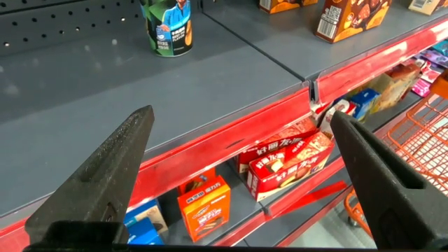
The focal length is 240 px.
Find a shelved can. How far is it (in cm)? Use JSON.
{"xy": [166, 13], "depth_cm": 30.3}
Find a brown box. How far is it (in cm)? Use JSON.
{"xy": [351, 16], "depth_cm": 35.9}
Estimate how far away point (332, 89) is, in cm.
33.6
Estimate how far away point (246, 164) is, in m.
0.655
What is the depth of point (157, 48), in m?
0.345
